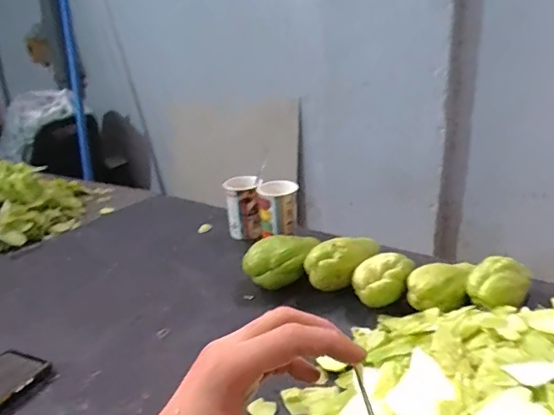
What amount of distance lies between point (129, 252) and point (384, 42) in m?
0.919

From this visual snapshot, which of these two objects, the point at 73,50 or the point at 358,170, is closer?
the point at 358,170

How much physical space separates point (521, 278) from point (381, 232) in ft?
2.887

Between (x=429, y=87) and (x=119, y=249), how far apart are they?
3.010 ft

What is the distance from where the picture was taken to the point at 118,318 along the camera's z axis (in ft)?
2.405

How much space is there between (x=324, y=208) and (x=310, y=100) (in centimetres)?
37.6

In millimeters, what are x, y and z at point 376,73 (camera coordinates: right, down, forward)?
(290, -391, 1367)

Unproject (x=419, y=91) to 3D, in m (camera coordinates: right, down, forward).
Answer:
(0.398, -0.325, 1.309)

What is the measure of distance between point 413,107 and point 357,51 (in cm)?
23.6

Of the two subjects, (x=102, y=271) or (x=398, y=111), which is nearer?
(x=102, y=271)

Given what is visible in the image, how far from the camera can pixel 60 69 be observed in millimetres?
2404

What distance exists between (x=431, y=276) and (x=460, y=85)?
2.837ft

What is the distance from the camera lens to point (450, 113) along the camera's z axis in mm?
1354

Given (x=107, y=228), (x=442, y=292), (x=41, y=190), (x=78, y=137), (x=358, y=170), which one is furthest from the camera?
(x=78, y=137)

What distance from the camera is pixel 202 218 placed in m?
1.006

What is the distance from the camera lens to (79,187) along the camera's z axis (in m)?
1.273

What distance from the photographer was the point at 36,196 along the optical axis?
3.597 feet

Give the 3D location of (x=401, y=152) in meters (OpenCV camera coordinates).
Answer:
(0.374, -0.164, 1.405)

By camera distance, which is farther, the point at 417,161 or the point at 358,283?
the point at 417,161

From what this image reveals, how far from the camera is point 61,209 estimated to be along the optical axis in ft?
3.692

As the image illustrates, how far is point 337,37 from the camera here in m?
1.381

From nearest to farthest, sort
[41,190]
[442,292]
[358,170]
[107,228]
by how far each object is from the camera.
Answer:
[442,292]
[107,228]
[41,190]
[358,170]

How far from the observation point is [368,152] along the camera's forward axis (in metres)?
1.481
